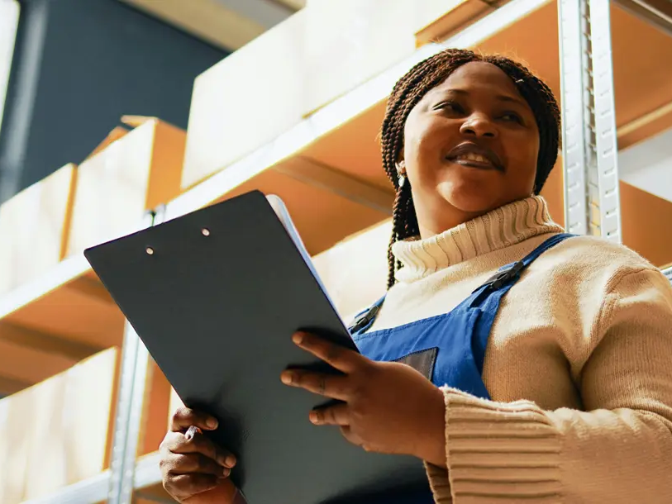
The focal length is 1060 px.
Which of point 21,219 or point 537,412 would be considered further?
point 21,219

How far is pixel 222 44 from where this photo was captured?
433 cm

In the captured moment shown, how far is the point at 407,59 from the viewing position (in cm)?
169

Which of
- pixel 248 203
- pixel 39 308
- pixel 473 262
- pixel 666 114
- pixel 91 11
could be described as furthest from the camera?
pixel 91 11

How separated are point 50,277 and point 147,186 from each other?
0.36m

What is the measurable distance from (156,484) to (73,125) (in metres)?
2.03

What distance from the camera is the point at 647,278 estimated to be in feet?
2.93

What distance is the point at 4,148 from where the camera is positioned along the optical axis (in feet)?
12.5

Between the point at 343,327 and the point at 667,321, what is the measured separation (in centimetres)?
27

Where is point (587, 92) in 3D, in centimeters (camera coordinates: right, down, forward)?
(33, -21, 140)

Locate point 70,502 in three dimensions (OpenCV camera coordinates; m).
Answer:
(-0.55, 0.52, 2.21)

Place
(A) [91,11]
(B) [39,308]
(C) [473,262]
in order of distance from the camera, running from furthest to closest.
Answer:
(A) [91,11], (B) [39,308], (C) [473,262]

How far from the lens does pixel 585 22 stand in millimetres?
1429

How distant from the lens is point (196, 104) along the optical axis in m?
2.24

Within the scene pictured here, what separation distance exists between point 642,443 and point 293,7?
352 cm

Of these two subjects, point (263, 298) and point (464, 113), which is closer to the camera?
point (263, 298)

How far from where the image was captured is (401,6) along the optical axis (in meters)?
1.73

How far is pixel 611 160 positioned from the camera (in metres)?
1.34

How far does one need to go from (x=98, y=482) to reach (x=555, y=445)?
1.60 metres

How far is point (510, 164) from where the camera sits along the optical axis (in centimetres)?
112

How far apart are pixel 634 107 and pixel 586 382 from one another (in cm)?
99

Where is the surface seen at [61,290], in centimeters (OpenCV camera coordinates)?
(-64, 9, 250)
